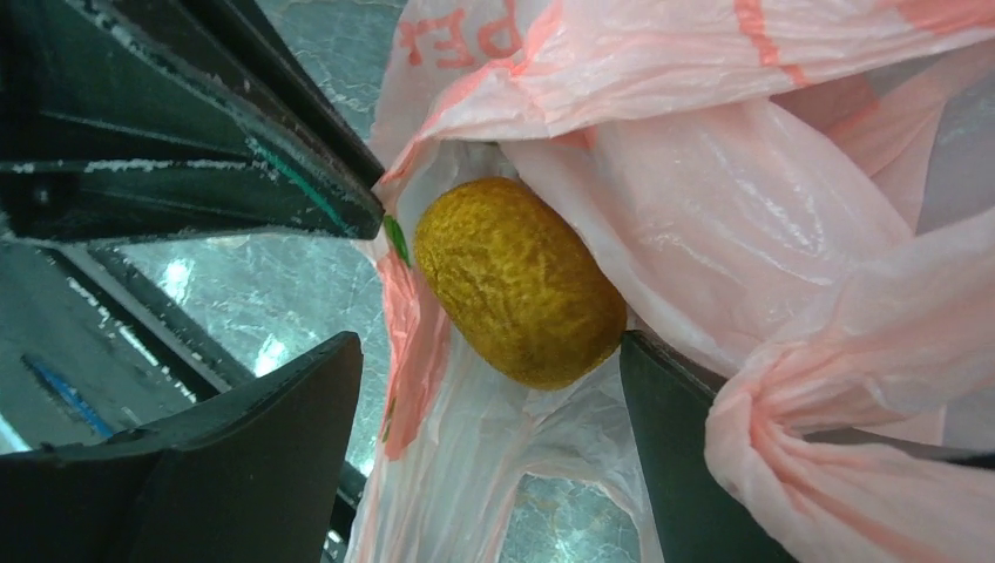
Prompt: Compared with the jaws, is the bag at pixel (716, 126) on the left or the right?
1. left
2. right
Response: 2

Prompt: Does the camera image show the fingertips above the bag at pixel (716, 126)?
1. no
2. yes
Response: 1

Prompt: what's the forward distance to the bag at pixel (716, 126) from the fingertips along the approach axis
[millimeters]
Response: 14 millimeters

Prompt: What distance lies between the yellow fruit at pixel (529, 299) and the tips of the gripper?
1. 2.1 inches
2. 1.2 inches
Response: 2

